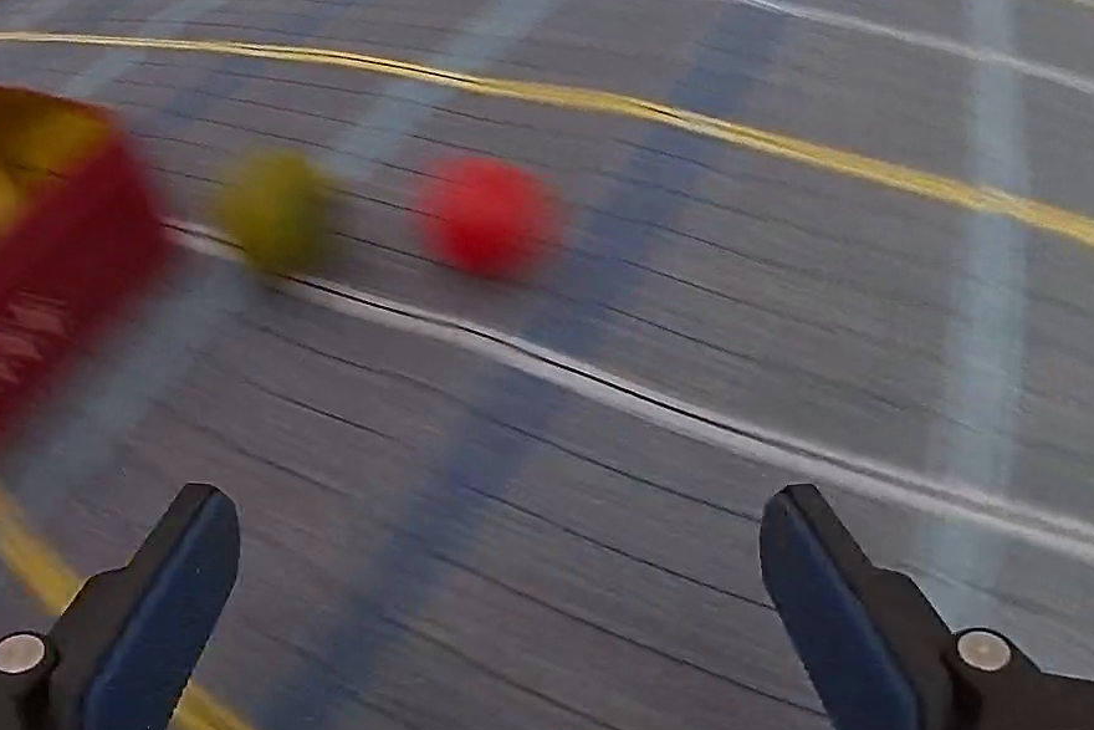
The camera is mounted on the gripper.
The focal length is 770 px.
Query: A hand sweeping in sideways from the right side of the frame would come level with which one first, the red fruit seen at (486, 214) or the green fruit seen at (281, 214)?
Result: the red fruit
Query: With pixel columns counted from the left edge, is the centre column minus the green fruit seen at (281, 214)'s column positive or negative?
Result: positive
